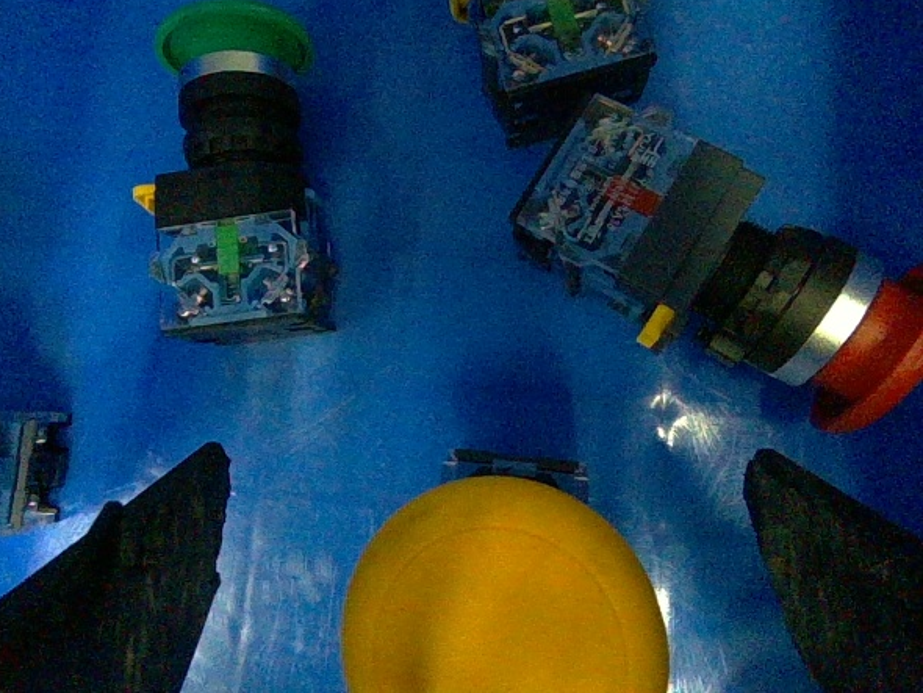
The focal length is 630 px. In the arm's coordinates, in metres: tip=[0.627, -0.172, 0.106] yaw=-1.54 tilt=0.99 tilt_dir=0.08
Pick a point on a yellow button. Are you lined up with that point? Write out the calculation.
Yellow button: at (504, 598)
Spot straight below the gripper: (474, 489)
Error right in the picture ≈ 0.002 m
Error up in the picture ≈ -0.023 m
Picture right, in the arm's axes = (cos(yaw), sin(yaw)) = (cos(-1.54), sin(-1.54)) = (0.031, -1.000)
Picture up, in the arm's axes = (-sin(yaw), cos(yaw)) = (1.000, 0.031)
Move = error right * picture right + error up * picture up = 0.002 * (0.031, -1.000) + (-0.023) * (1.000, 0.031) = (-0.023, -0.003) m
New position = tip + move = (0.627, -0.172) + (-0.023, -0.003) = (0.604, -0.175) m
Length of the move = sqrt((-0.023)^2 + (-0.003)^2) = 0.023 m
Lined up (within 0.02 m)? 0.023 >= 0.02, so no
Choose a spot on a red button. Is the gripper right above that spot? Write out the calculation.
Red button: at (879, 351)
Spot straight below the gripper: (474, 489)
Error right in the picture ≈ 0.072 m
Error up in the picture ≈ 0.019 m
Picture right, in the arm's axes = (cos(yaw), sin(yaw)) = (cos(-1.54), sin(-1.54)) = (0.031, -1.000)
Picture up, in the arm's axes = (-sin(yaw), cos(yaw)) = (1.000, 0.031)
Move = error right * picture right + error up * picture up = 0.072 * (0.031, -1.000) + 0.019 * (1.000, 0.031) = (0.021, -0.071) m
New position = tip + move = (0.627, -0.172) + (0.021, -0.071) = (0.648, -0.243) m
Length of the move = sqrt(0.021^2 + (-0.071)^2) = 0.074 m
Lined up (within 0.02 m)? 0.074 >= 0.02, so no
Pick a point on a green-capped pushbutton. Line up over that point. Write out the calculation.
Green-capped pushbutton: at (235, 44)
Spot straight below the gripper: (474, 489)
Error right in the picture ≈ -0.054 m
Error up in the picture ≈ 0.098 m
Picture right, in the arm's axes = (cos(yaw), sin(yaw)) = (cos(-1.54), sin(-1.54)) = (0.031, -1.000)
Picture up, in the arm's axes = (-sin(yaw), cos(yaw)) = (1.000, 0.031)
Move = error right * picture right + error up * picture up = -0.054 * (0.031, -1.000) + 0.098 * (1.000, 0.031) = (0.096, 0.057) m
New position = tip + move = (0.627, -0.172) + (0.096, 0.057) = (0.723, -0.115) m
Length of the move = sqrt(0.096^2 + 0.057^2) = 0.112 m
Already lined up (within 0.02 m)? 0.112 >= 0.02, so no
